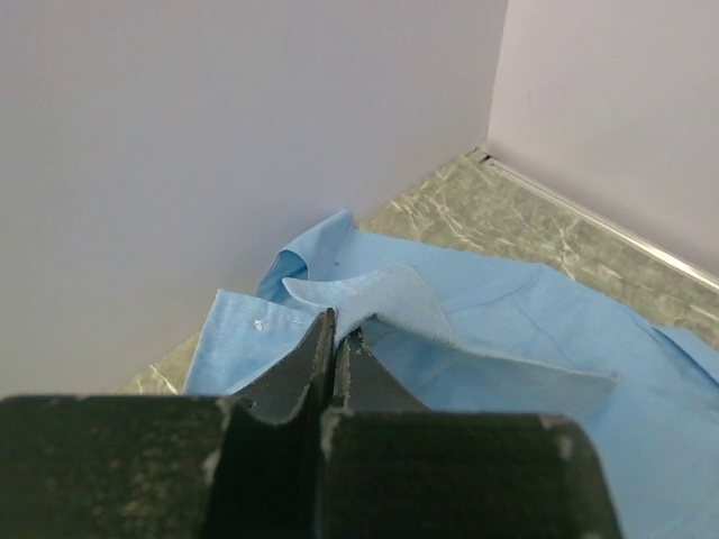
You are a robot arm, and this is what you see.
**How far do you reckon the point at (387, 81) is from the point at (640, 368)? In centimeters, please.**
43.9 centimeters

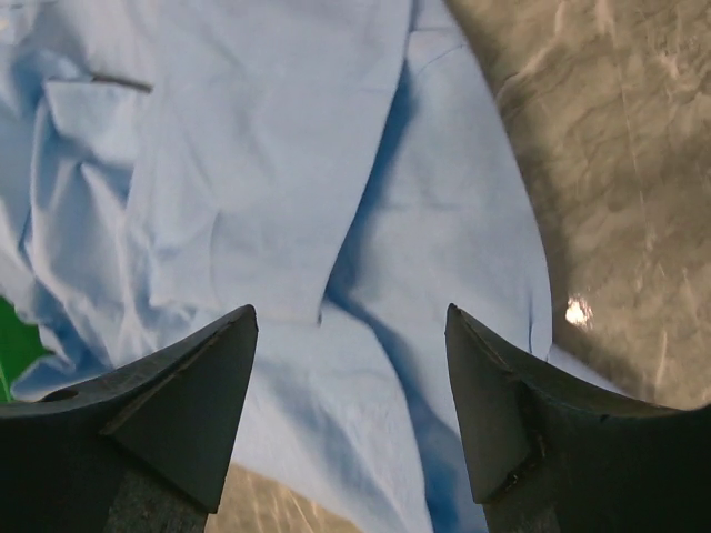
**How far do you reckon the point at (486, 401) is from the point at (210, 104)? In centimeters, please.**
21.1 centimeters

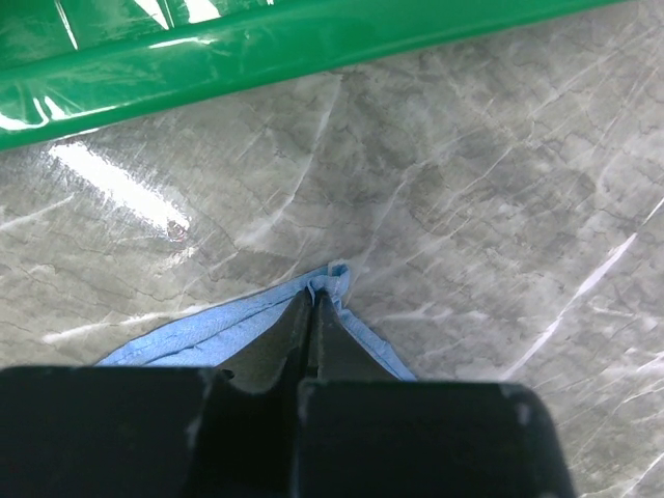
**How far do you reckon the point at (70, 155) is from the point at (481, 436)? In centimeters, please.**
14.1 centimeters

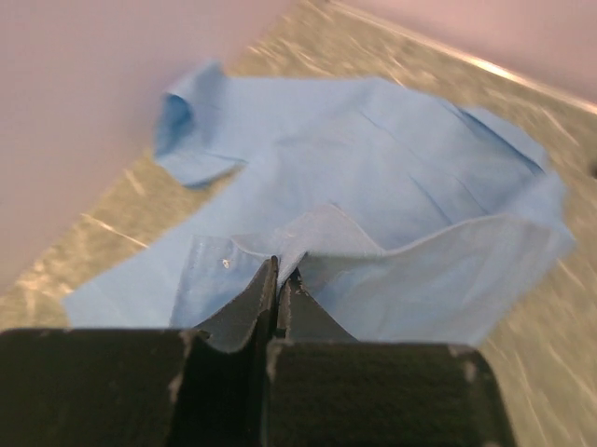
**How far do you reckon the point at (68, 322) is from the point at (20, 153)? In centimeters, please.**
21.9 centimeters

